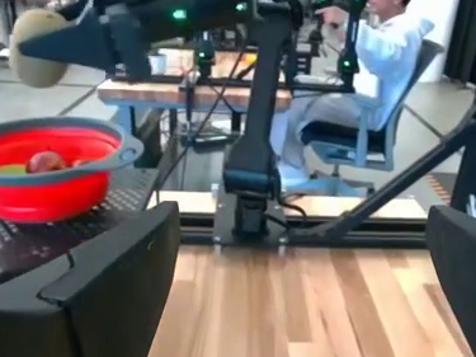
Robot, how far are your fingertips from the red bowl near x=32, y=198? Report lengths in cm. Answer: 42.8 cm
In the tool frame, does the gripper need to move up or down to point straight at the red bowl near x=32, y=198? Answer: down
